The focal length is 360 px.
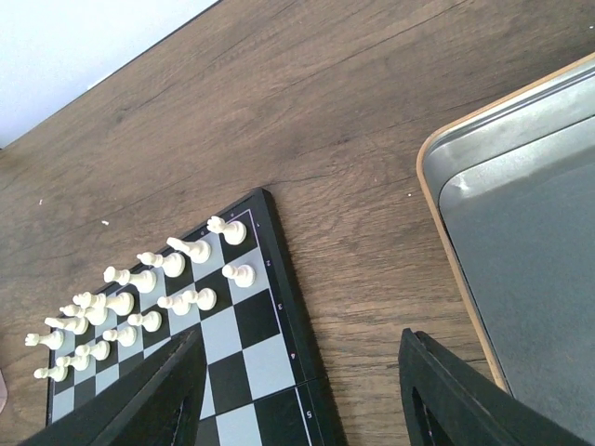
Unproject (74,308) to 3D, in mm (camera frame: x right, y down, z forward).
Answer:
(-188, 73, 307)

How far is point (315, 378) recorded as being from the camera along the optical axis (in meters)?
0.211

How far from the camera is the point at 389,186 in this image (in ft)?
0.784

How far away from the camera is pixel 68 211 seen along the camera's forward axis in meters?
0.460

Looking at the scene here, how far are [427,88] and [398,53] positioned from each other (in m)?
0.042

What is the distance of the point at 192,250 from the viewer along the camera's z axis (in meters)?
0.269

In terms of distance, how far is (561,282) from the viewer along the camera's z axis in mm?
173

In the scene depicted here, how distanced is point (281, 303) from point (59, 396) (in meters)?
0.251

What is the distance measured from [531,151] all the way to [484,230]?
4.9 cm

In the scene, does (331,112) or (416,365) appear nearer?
(416,365)

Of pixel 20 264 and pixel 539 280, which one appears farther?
pixel 20 264

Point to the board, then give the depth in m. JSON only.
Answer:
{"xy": [279, 279], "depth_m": 0.243}

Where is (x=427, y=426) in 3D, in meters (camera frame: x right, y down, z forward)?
(0.030, 0.046, 0.081)

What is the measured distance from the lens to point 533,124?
0.583ft

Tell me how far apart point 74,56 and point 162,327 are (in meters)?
0.455

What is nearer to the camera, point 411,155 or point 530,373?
point 530,373

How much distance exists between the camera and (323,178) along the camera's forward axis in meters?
0.268

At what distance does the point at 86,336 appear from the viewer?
333 millimetres
